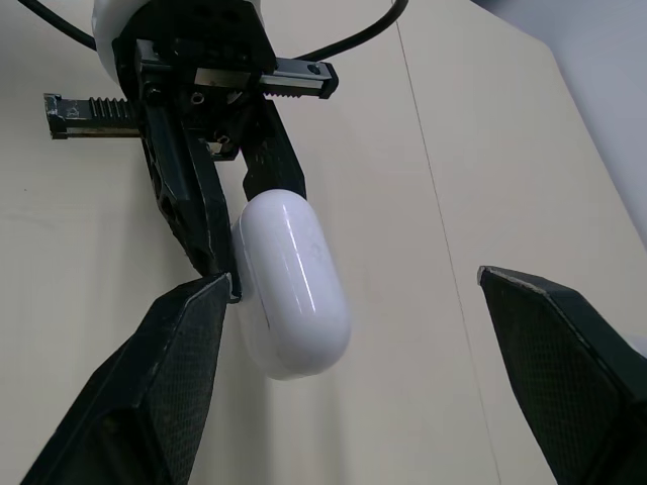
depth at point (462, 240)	15.1 inches
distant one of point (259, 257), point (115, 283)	Point (115, 283)
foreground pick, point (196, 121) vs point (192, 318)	Point (192, 318)
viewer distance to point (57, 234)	8.2 inches
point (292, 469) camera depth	8.5 inches
